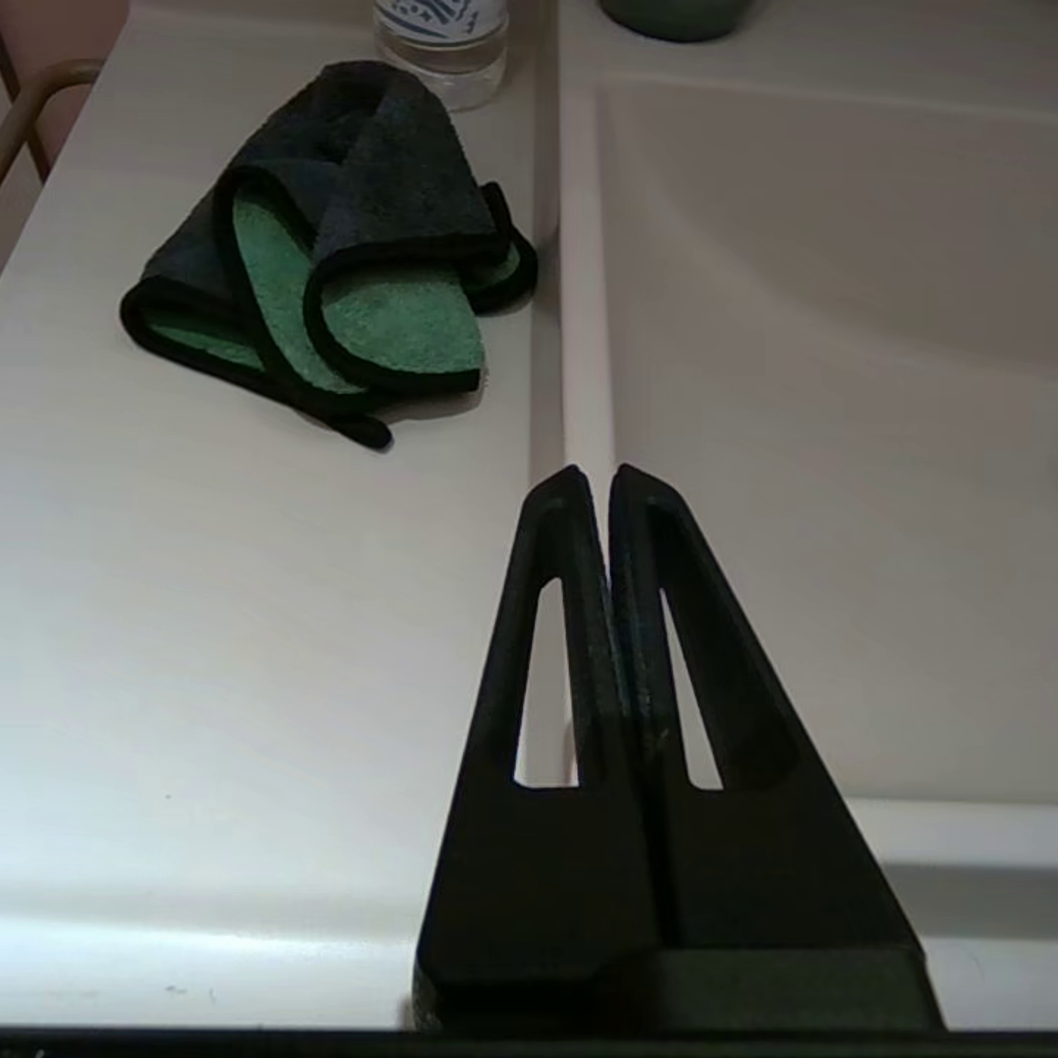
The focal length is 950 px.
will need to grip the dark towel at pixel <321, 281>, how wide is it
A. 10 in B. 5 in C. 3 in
B
